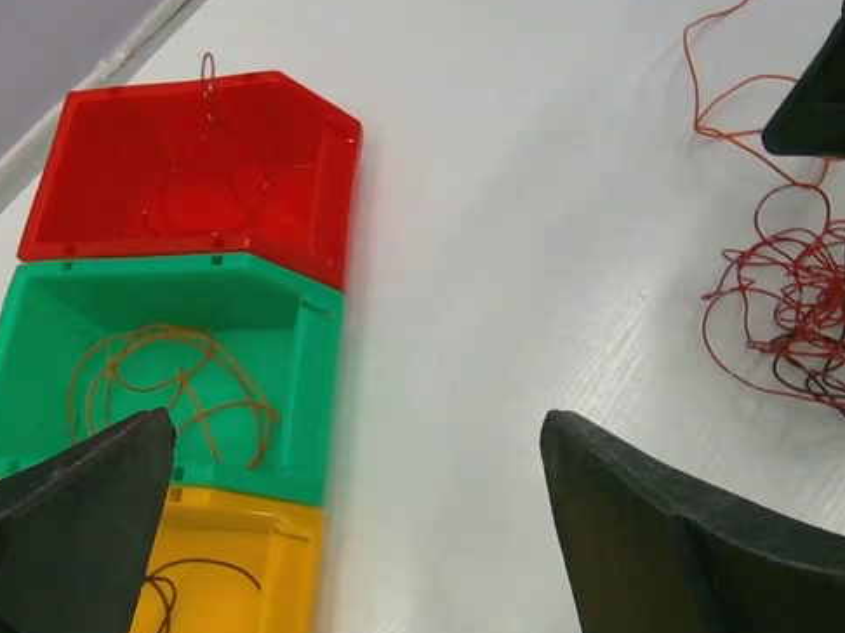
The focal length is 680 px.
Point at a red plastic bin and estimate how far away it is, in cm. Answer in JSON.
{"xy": [232, 164], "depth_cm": 45.2}
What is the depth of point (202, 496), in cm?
30.7
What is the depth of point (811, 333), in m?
0.353
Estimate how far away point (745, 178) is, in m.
0.394
